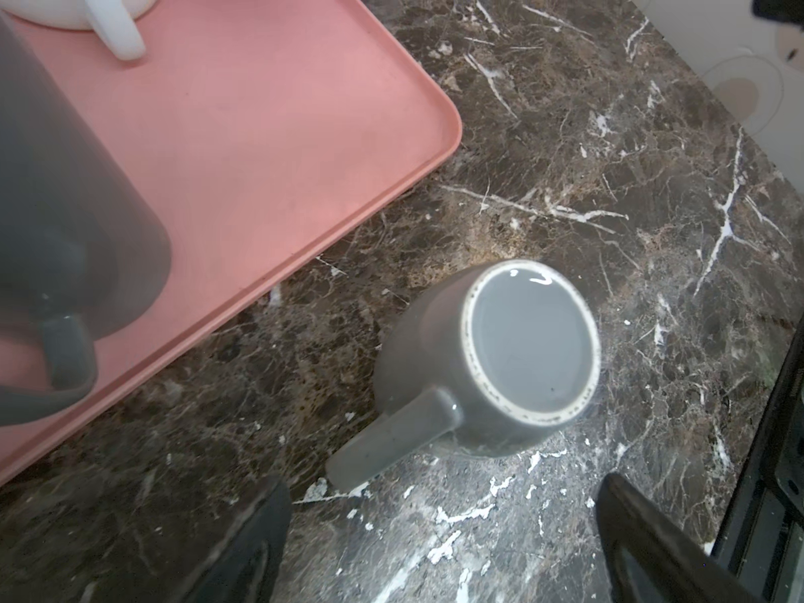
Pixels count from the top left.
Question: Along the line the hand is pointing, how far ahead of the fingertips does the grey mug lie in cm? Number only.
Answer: 2.4

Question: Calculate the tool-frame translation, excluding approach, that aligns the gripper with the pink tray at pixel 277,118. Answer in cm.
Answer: 10.3 left; 8.9 up

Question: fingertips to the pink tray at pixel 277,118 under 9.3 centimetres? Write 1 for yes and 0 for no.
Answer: 0

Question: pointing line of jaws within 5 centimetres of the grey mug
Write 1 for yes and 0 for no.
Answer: 1

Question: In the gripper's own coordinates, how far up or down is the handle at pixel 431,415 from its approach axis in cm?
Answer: 0.8 up

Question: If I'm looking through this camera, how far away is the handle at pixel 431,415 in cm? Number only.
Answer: 10.9

